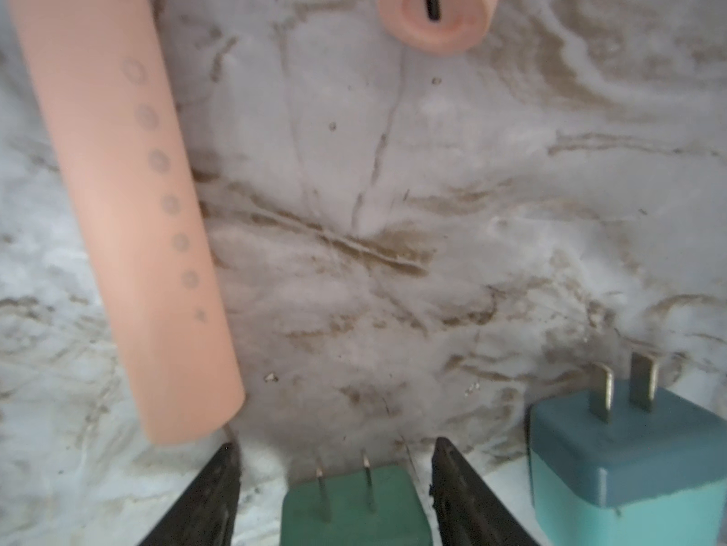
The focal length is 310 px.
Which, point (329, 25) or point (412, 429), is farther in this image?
point (412, 429)

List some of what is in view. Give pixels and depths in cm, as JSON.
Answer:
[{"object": "teal adapter", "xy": [628, 454], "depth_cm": 8.4}, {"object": "pink electric toothbrush", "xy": [137, 213], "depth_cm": 5.5}, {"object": "green plug adapter", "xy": [354, 511], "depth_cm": 8.4}]

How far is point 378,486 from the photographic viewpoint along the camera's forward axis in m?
0.091

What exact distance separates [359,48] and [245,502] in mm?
126

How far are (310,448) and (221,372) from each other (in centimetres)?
4.3

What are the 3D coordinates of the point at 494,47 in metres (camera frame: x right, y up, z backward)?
(0.033, 0.054, -0.084)

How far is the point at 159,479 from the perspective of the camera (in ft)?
0.280

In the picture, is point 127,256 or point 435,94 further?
point 435,94

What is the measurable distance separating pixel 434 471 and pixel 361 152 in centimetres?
8.5

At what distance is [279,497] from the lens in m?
0.094

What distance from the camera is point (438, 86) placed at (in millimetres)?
83

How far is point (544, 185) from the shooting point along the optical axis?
0.093 meters

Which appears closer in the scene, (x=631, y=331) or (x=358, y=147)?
(x=358, y=147)

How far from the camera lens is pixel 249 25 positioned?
71mm

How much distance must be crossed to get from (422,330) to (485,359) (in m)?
0.023

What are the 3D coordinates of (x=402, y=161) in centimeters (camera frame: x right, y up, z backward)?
(1.0, 2.8, -8.4)

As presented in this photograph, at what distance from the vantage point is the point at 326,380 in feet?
0.296

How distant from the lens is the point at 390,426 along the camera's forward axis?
97 mm
